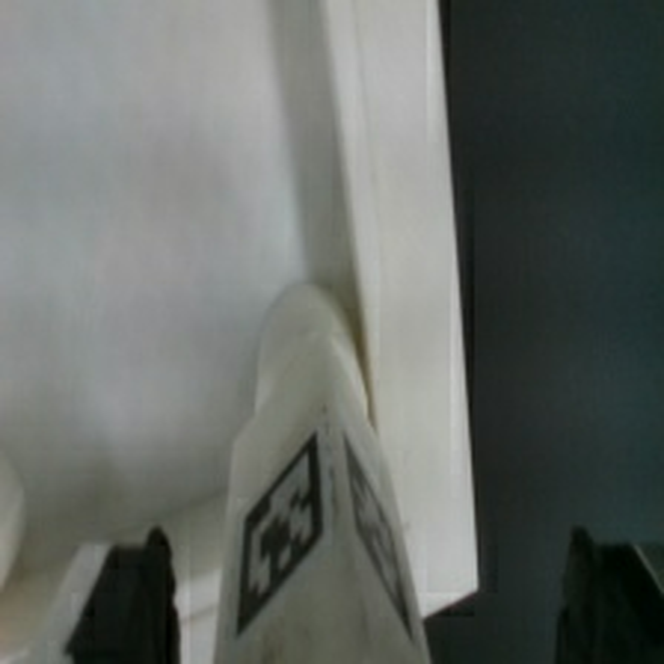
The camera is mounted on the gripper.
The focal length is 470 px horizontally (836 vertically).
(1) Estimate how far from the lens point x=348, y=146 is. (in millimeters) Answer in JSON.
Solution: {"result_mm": 121}
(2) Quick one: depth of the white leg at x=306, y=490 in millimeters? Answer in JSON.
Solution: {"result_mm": 93}
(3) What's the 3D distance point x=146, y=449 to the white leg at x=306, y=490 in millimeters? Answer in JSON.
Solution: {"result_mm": 91}
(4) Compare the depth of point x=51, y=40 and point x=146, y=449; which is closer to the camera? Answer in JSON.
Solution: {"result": "point x=51, y=40"}
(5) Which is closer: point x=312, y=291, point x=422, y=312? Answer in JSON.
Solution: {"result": "point x=422, y=312"}
